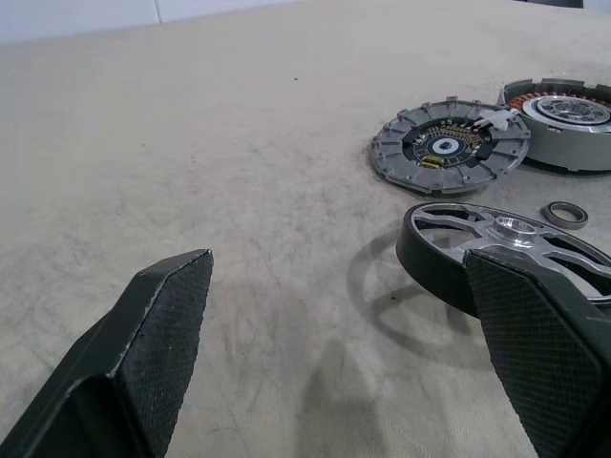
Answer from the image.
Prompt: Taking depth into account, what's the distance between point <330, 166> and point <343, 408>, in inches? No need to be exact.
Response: 6 inches

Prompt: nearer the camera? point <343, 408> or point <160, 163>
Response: Point <343, 408>

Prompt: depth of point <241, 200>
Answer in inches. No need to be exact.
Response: 9 inches

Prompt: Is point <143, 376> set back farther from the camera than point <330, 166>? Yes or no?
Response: No

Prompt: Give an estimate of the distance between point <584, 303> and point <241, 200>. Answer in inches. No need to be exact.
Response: 7 inches

